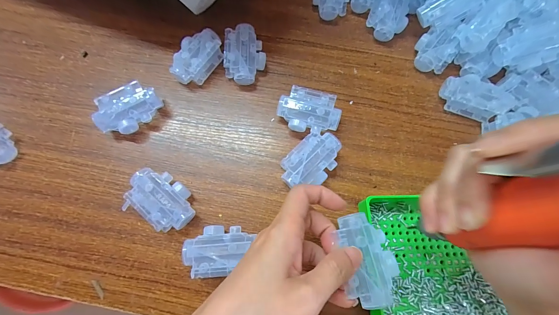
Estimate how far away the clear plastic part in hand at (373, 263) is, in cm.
20.3
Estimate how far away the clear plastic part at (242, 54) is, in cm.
30.7
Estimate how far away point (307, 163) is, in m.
0.261
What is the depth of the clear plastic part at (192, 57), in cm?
30.6
